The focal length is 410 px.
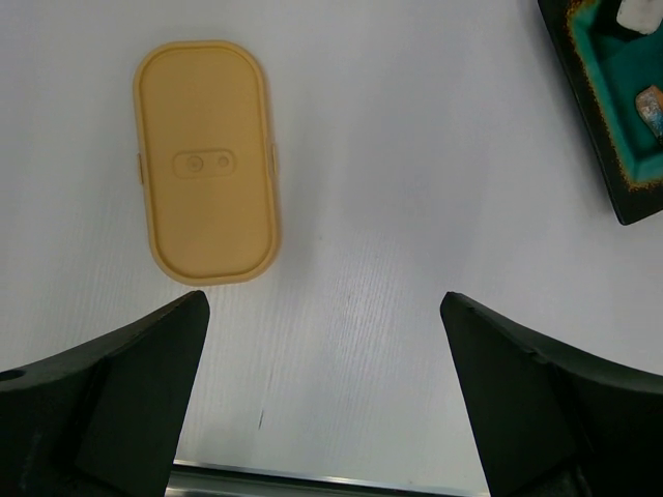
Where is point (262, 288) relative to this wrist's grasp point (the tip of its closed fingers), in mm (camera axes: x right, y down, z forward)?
(-55, 10, 175)

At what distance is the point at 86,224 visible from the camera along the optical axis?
30.8 cm

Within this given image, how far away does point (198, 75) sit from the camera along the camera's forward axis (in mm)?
307

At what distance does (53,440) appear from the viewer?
0.218 feet

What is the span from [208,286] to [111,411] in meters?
0.242

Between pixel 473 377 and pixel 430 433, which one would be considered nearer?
pixel 473 377

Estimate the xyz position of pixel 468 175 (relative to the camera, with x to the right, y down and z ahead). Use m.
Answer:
(0.114, -0.065, 0.339)

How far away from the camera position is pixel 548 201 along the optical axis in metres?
0.348

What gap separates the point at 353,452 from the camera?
1.105 ft

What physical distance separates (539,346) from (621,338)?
0.345 meters

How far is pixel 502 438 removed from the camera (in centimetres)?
10.1

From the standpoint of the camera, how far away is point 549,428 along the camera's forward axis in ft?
0.262

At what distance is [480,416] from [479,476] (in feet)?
0.952

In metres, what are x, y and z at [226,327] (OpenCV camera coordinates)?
(-0.085, 0.060, 0.322)

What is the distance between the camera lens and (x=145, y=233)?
313 millimetres

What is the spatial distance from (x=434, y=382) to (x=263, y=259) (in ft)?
0.583

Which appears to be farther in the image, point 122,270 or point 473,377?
point 122,270

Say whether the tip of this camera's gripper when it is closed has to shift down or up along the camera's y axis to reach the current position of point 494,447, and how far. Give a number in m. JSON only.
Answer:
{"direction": "down", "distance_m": 0.033}

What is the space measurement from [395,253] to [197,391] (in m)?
0.195

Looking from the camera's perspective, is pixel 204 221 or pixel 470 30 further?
pixel 470 30

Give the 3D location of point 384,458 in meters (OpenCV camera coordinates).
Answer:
(0.044, 0.175, 0.340)

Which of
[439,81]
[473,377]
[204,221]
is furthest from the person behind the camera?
[439,81]

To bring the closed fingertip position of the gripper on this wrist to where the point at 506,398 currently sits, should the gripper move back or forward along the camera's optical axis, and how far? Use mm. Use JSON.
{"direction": "back", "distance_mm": 50}

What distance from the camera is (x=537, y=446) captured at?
0.279 feet

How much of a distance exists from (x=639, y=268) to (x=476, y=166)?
0.180m

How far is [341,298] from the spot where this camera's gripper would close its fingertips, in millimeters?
183

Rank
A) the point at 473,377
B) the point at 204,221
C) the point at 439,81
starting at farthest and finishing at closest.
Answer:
the point at 439,81, the point at 204,221, the point at 473,377
